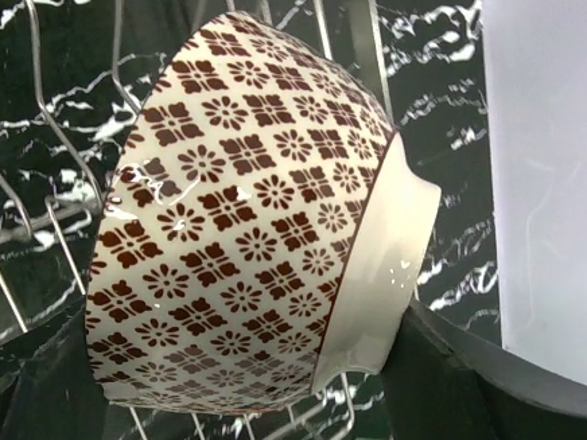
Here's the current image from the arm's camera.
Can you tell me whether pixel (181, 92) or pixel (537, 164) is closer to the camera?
Pretty sure it's pixel (181, 92).

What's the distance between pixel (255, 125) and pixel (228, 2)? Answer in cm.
Just about 21.0 cm.

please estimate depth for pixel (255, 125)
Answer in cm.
About 10.7 cm.

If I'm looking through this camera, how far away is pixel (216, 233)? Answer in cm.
Close to 10.2 cm.

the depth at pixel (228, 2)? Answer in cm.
Approximately 28.9 cm.

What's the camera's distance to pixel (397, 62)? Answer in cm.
Somewhere near 36.7 cm.

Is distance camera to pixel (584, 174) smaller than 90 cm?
Yes

